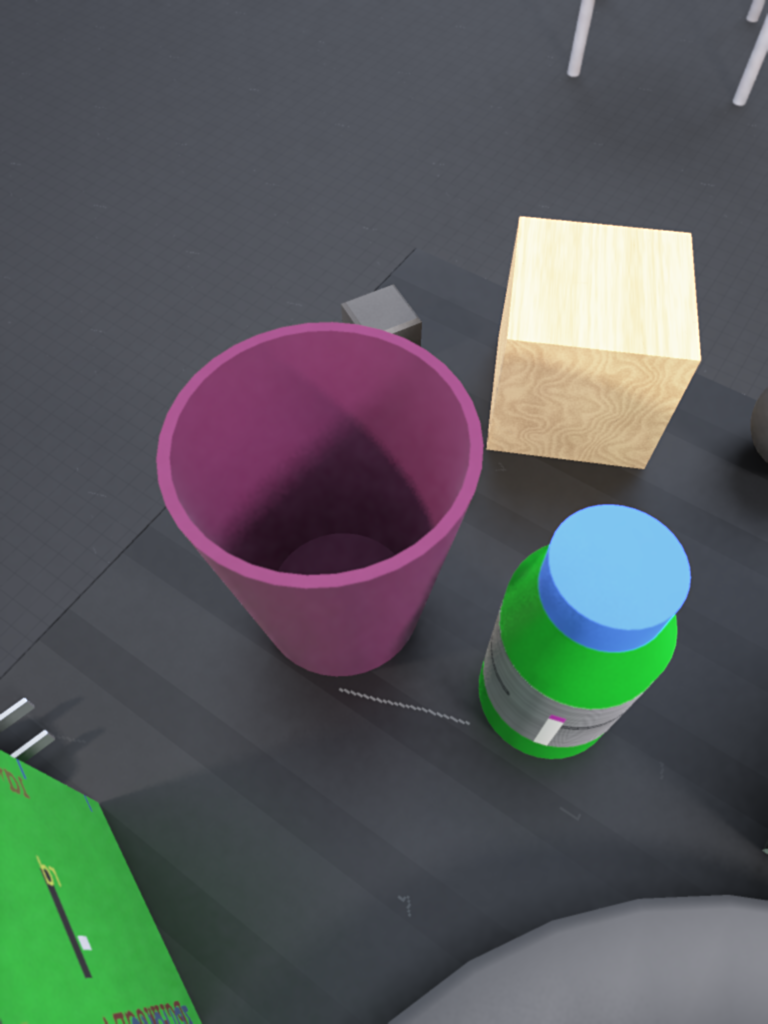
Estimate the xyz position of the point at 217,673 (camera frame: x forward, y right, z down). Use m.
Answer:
(0.240, -0.053, 0.052)

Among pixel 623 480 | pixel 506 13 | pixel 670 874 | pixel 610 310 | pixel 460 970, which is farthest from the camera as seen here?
pixel 506 13

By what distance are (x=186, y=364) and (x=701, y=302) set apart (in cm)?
93.8

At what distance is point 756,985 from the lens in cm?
18.1

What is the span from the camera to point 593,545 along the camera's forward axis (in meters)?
0.163

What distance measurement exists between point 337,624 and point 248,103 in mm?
1824

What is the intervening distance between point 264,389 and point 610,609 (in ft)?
0.349

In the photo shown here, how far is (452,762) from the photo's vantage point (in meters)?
0.225

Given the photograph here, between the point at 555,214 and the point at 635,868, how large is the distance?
1.492 metres

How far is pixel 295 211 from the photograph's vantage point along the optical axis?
1.510 meters

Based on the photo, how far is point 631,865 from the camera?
8.29 inches

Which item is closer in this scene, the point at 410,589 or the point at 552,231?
the point at 410,589

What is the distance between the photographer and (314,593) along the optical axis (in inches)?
6.26

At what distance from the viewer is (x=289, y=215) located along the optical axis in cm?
150.4

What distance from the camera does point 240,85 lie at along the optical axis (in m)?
1.742

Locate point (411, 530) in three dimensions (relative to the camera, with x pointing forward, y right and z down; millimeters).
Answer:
(237, 9, 6)
